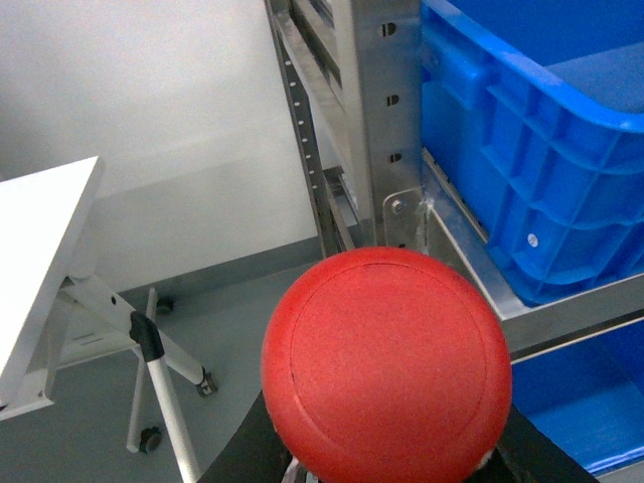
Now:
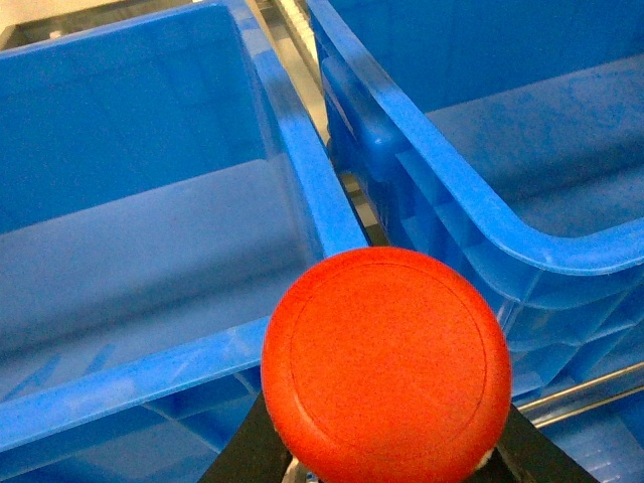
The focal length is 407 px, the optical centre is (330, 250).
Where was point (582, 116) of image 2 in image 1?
[608, 89]
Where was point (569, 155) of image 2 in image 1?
hidden
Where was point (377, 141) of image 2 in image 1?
[473, 76]
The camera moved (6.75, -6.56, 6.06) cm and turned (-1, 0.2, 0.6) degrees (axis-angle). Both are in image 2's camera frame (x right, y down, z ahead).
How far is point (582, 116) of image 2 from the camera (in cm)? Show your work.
Same point in image 1: (608, 89)
Lens distortion: small
Corrected for the turn = (608, 89) rotated by (1, -0.2, -0.6) degrees = (606, 78)
Disparity in y = 78 - 116 = -38 px
Pixels from centre = 78 - 250 = -172 px
Depth = (focal length * move down - pixels from centre * move ahead) / disparity = (407 * (-6.56) - (-172) * 6.06) / (-38) = (-2669.92 - (-1042.32)) / (-38) = -1627.6 / (-38) = 42.8 cm
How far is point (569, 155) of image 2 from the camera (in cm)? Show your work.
Same point in image 1: hidden, so can't triangulate
Depth ≈ 39.4 cm
